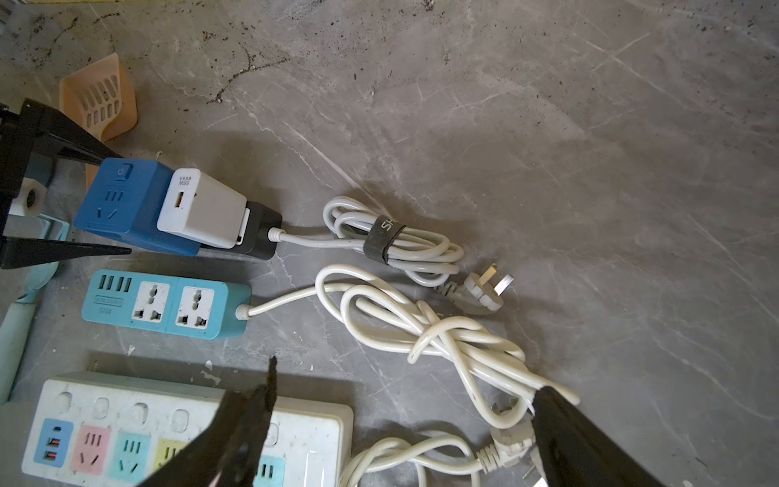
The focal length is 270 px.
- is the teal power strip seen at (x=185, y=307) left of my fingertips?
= yes
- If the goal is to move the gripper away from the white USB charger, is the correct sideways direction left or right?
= right
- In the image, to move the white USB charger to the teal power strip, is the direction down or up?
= down
